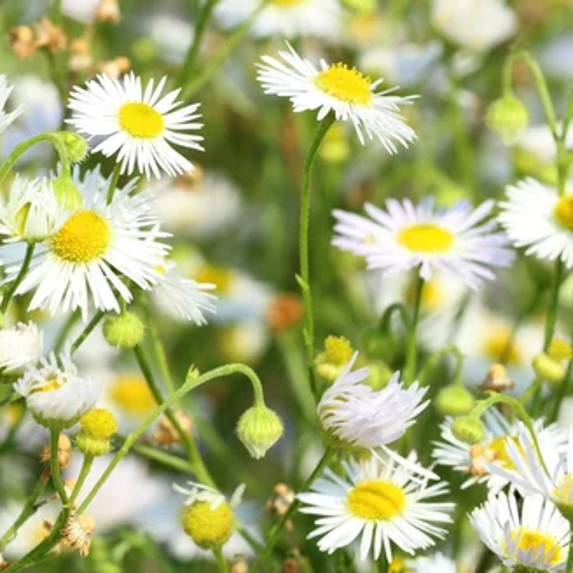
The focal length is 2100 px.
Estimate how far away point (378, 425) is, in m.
0.246
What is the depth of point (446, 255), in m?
0.301
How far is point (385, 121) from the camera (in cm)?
26.5
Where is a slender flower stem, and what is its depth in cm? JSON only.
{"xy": [306, 241], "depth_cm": 25.8}
